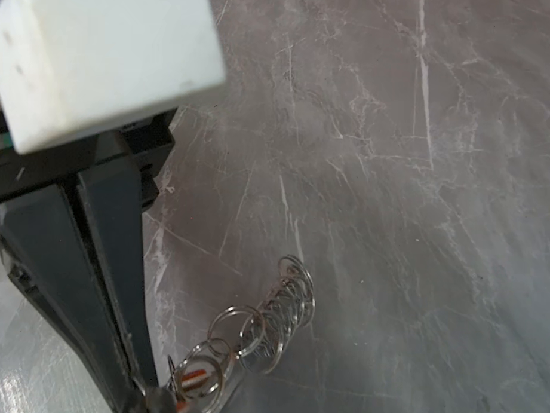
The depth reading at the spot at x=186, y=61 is six centimetres.
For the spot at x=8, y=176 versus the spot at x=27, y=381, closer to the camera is the spot at x=8, y=176.
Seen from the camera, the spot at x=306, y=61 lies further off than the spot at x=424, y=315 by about thirteen centimetres.
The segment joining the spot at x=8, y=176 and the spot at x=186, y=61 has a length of seven centimetres.
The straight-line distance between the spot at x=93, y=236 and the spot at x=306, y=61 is thirty-six centimetres.
